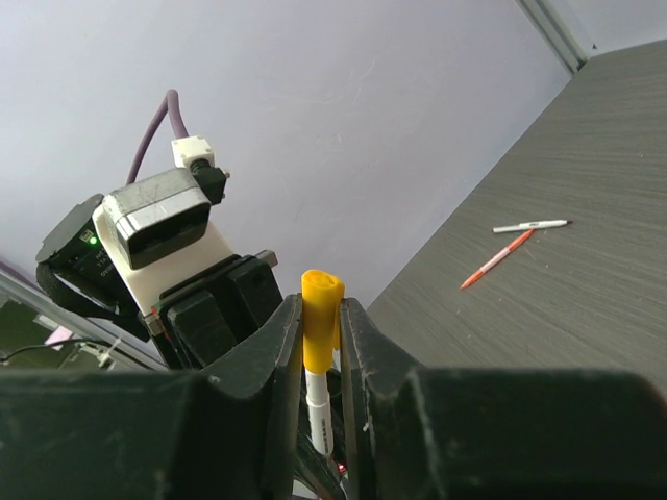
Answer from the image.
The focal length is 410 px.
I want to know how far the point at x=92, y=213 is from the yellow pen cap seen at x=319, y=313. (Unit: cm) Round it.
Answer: 18 cm.
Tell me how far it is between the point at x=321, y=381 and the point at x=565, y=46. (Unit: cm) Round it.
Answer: 92 cm.
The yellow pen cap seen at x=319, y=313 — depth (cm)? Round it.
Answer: 14 cm.
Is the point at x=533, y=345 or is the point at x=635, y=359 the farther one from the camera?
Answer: The point at x=533, y=345.
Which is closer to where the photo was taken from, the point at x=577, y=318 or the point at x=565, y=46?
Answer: The point at x=577, y=318.
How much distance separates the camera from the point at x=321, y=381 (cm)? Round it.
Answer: 16 cm.
